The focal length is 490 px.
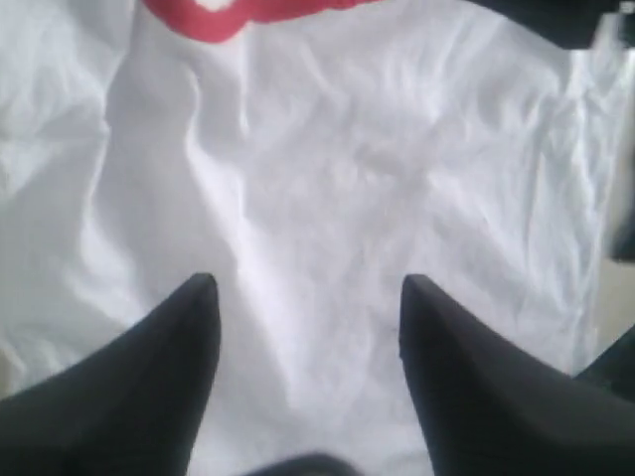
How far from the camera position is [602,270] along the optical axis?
490 mm

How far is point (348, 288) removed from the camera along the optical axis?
0.903ft

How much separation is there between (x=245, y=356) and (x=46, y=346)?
0.091m

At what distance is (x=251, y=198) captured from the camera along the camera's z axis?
218 millimetres

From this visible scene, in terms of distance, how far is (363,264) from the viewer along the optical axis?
27.7 cm

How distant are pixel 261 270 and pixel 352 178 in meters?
0.067

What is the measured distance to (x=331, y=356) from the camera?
11.26 inches

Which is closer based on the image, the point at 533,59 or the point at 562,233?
the point at 533,59

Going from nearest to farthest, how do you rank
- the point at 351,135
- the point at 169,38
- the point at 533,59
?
the point at 169,38 < the point at 351,135 < the point at 533,59

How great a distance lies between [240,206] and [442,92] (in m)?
0.136

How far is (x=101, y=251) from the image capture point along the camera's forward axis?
0.183m

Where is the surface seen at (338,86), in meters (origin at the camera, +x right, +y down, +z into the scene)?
(0.010, -0.071, 0.228)

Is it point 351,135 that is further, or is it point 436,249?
point 436,249

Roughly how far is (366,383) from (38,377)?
0.630 ft

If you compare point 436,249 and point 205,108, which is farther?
point 436,249

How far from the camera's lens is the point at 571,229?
0.418 meters

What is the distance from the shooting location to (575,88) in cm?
35.1

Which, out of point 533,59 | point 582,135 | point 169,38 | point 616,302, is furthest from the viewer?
point 616,302

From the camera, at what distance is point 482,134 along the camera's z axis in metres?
0.300

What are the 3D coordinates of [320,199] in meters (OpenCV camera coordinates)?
(0.001, -0.019, 0.242)

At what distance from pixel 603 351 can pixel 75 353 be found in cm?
55.5

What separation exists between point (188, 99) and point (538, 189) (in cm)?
28.0

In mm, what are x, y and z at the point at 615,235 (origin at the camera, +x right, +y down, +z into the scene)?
(290, -3, 483)
